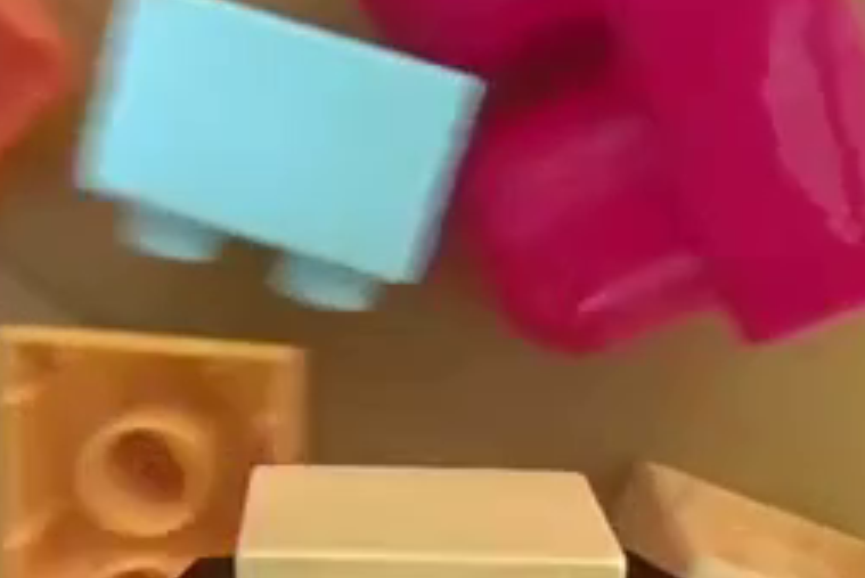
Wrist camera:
Prompt: Sweeping upward from the bottom border of the picture, would the pale yellow block located at (435, 576) be reached before the blue block located at (275, 131)?
Response: yes

Prompt: Poking the pale yellow block located at (435, 576) so it drifts away from the blue block located at (275, 131): left or right side, as the camera sees it?
Response: left

Prompt: If a sideways scanning beam hits the pale yellow block located at (435, 576) after the blue block located at (275, 131), is it travelling toward the right or left?
Response: right

